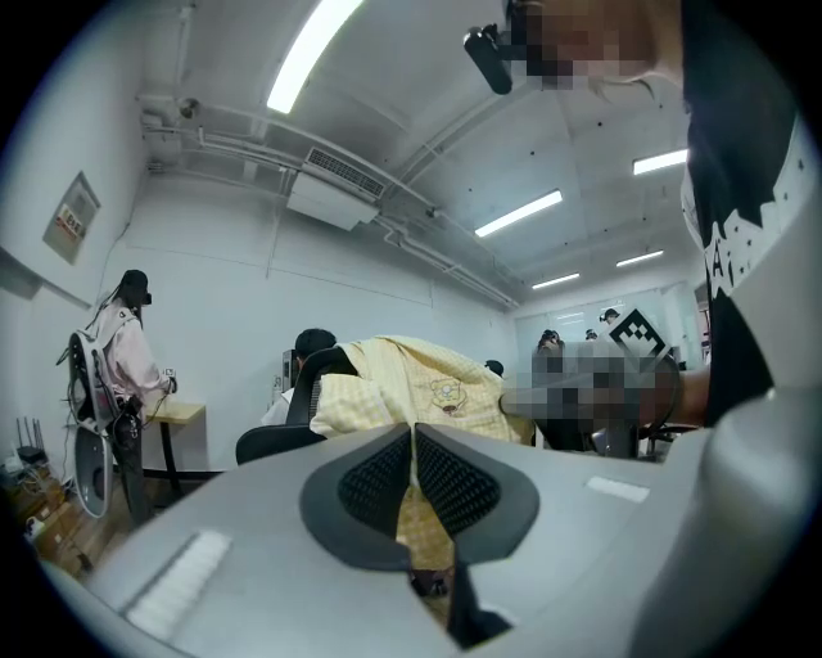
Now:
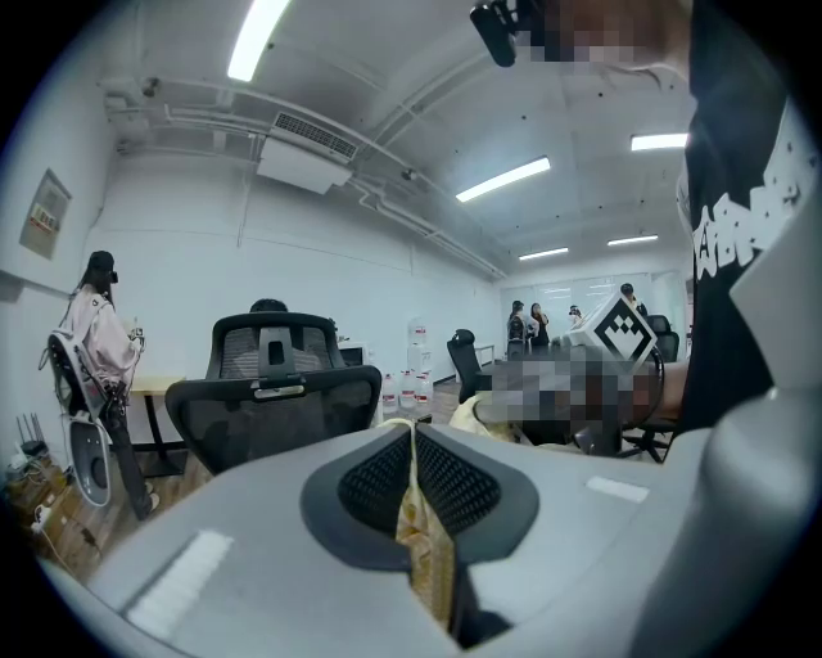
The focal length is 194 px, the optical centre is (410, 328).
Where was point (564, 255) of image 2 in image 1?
[575, 280]
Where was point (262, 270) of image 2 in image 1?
[290, 302]
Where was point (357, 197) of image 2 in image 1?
[382, 234]
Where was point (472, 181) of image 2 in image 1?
[489, 217]
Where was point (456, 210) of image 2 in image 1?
[473, 244]
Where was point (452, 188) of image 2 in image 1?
[470, 224]
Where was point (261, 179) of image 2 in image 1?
[291, 213]
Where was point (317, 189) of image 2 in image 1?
[344, 225]
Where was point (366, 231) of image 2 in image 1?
[389, 267]
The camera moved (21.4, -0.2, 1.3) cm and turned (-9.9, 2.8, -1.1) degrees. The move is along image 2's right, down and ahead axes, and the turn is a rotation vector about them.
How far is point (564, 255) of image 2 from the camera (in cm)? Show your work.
Match in image 1: (575, 280)
Lens distortion: too large to triangulate
Depth: about 437.9 cm
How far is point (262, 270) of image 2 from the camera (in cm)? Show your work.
Match in image 1: (290, 302)
Lens distortion: too large to triangulate
Depth: about 176.3 cm
